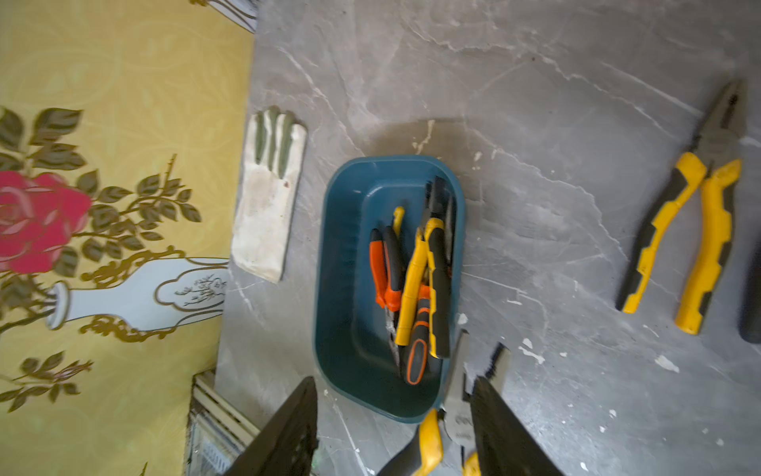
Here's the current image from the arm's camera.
**Question:** How far is the yellow-handled pliers at (x=704, y=171) from where the fingertips are?
A) 550 millimetres
B) 72 millimetres
C) 279 millimetres
D) 142 millimetres
**Answer:** C)

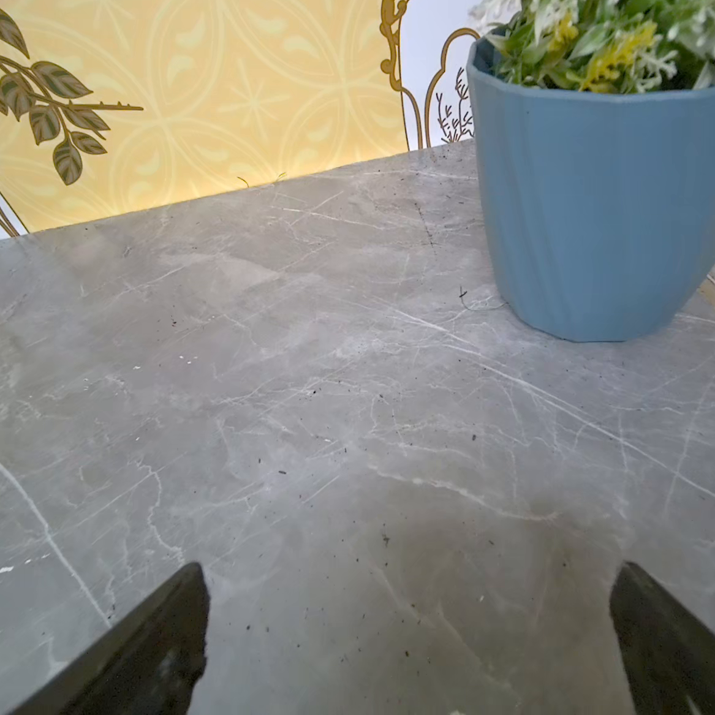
**Question:** How far is the potted plant from where the fingertips are?
A) 159 millimetres
B) 83 millimetres
**Answer:** A)

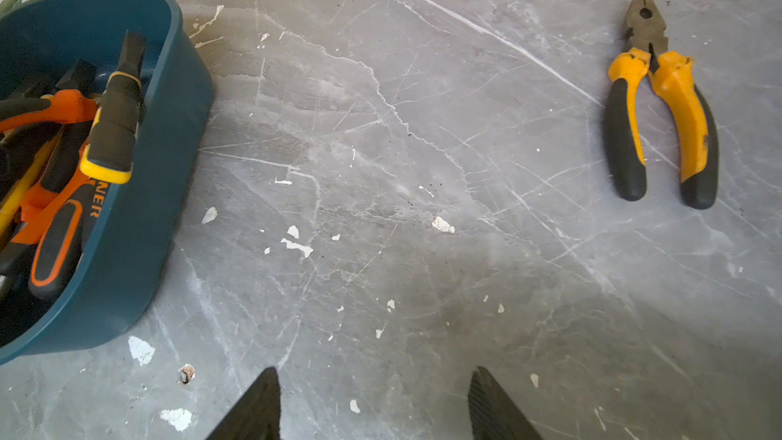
**Question:** How far is the teal storage box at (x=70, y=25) from where the fingertips are?
A) 210 millimetres
B) 78 millimetres
C) 344 millimetres
D) 128 millimetres
**Answer:** C)

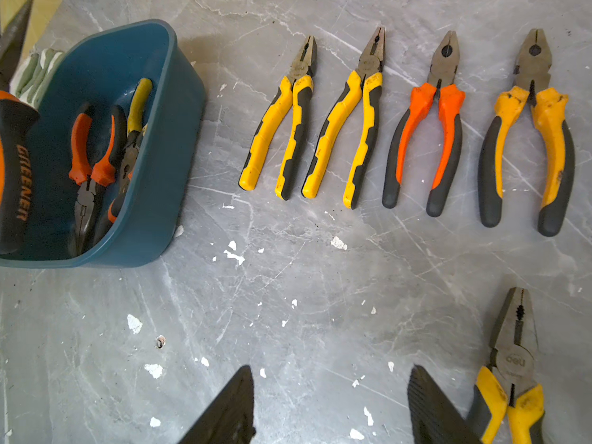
**Question:** How far is the pliers at (x=532, y=90) from where the fingertips are?
A) 61 millimetres
B) 124 millimetres
C) 520 millimetres
D) 254 millimetres
**Answer:** D)

